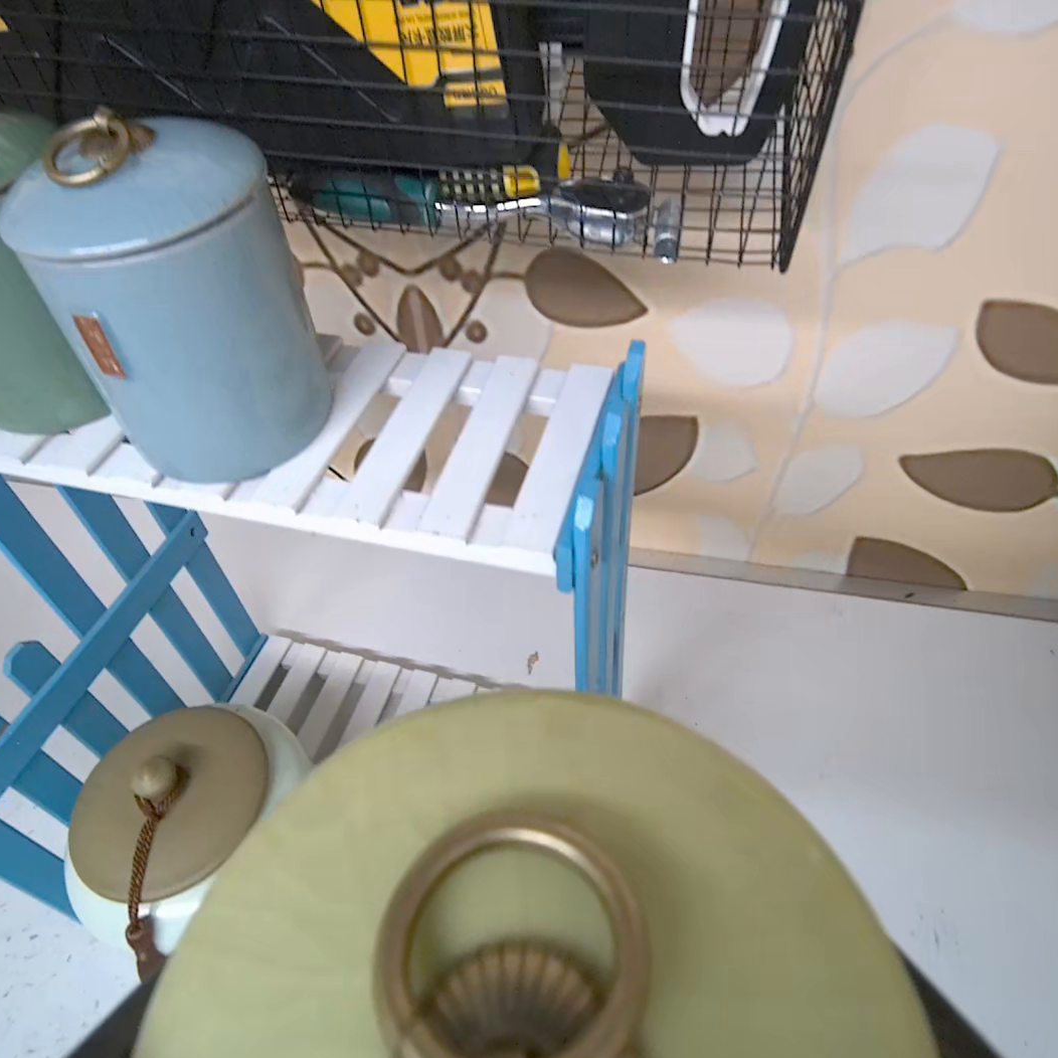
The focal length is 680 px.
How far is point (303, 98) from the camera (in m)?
0.25
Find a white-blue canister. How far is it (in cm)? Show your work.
Position in the image: (144, 232)
Endpoints: (79, 354), (281, 226)
Span in the image = sqrt((281 - 79)^2 + (354 - 226)^2) = 239 px
Real span: about 7.3 cm
Distance from the camera = focal length * real span / span in the image = 680 * 7.3 / 239 = 20.8 cm
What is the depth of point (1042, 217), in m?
0.38
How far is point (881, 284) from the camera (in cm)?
41.8
